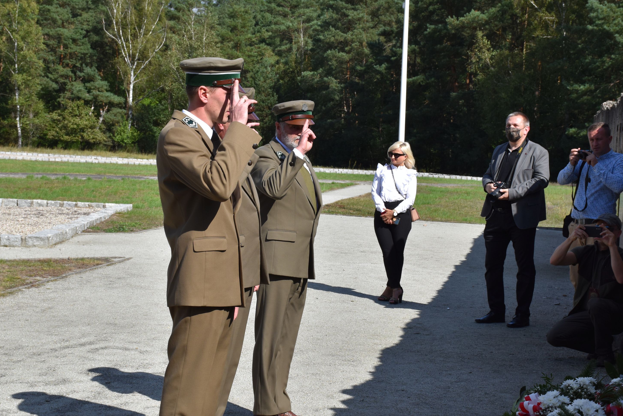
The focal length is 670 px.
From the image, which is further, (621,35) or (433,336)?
(621,35)

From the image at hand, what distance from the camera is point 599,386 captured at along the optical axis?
12.1 feet

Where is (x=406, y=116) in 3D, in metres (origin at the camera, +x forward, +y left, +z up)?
(53.32, -7.58, 7.29)

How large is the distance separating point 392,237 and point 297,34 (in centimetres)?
6687

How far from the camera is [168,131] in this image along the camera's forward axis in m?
2.94

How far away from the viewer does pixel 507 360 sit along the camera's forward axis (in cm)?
595

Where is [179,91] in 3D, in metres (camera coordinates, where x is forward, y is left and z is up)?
(58.67, 11.64, 10.28)

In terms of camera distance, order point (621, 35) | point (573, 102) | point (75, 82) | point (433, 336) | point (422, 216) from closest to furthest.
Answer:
1. point (433, 336)
2. point (422, 216)
3. point (621, 35)
4. point (573, 102)
5. point (75, 82)

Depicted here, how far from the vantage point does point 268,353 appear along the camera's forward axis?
4285 mm

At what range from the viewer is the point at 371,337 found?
667cm

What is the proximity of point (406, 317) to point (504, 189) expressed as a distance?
5.85 feet

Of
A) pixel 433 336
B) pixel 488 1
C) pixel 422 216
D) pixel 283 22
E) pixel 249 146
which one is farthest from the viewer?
pixel 283 22

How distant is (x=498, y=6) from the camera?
47.6 metres

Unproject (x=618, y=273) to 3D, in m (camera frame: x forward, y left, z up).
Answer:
(5.63, -2.55, -0.54)

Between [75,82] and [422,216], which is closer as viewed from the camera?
[422,216]

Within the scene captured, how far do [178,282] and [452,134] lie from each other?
53.7 meters

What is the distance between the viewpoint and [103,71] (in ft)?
216

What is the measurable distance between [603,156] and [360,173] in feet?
119

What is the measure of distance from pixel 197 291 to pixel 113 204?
606 inches

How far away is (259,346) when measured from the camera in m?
4.30

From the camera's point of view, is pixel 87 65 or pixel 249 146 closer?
pixel 249 146

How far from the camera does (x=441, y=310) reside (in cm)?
797

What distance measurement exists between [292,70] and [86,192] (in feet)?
154
